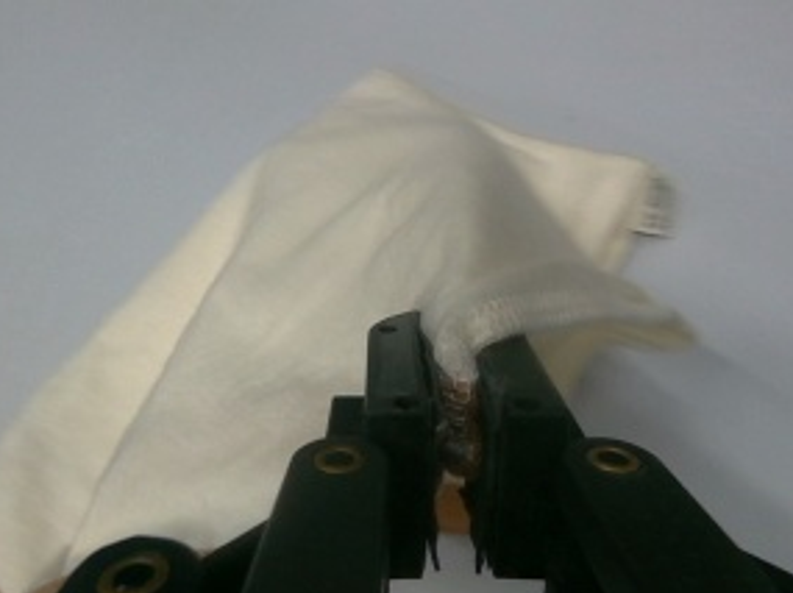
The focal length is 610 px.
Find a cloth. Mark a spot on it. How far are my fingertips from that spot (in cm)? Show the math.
Where the fingertips would meet: pixel (428, 368), depth ≈ 11.2 cm
Cloth: pixel (171, 410), depth ≈ 17.7 cm
Ahead = object depth − fingertip depth = 17.7 − 11.2 = 6.5 cm
Right of the fingertips ≈ -7.0 cm
Down from the fingertips ≈ 1.6 cm
Distance = √(ahead² + right² + down²) = √(6.5² + (-7.0)² + 1.6²) = 9.7 cm
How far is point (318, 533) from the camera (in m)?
0.060
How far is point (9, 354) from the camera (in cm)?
21.1
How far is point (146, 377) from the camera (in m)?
0.192
